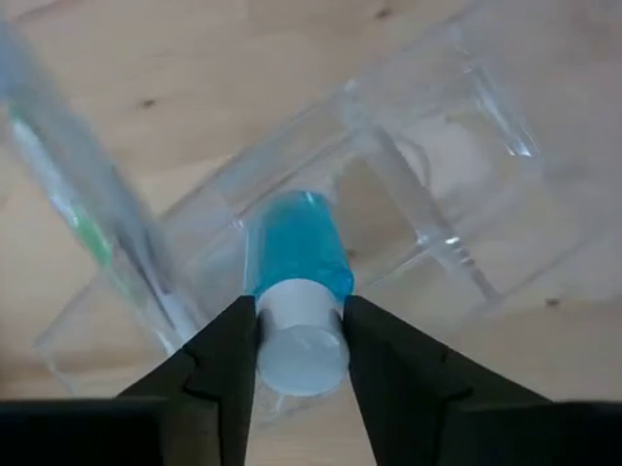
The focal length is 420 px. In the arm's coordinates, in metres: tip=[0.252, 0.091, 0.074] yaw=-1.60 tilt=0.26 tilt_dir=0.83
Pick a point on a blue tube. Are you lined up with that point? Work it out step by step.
Blue tube: pixel (298, 264)
Where the gripper would land: (298, 310)
Offset right in the picture ≈ -0.001 m
Offset up in the picture ≈ 0.011 m
Picture right, in the arm's axes = (cos(yaw), sin(yaw)) = (cos(-1.60), sin(-1.60)) = (-0.029, -1.000)
Picture up, in the arm's axes = (-sin(yaw), cos(yaw)) = (1.000, -0.029)
Move = offset right × picture right + offset up × picture up = -0.001 × (-0.029, -1.000) + 0.011 × (1.000, -0.029) = (0.011, 0.001) m
Target = tip + move = (0.252, 0.091) + (0.011, 0.001) = (0.263, 0.092) m
Distance to move = √(0.011² + 0.001²) = 0.011 m
Lined up (within 0.02 m)? 0.011 < 0.02, so yes
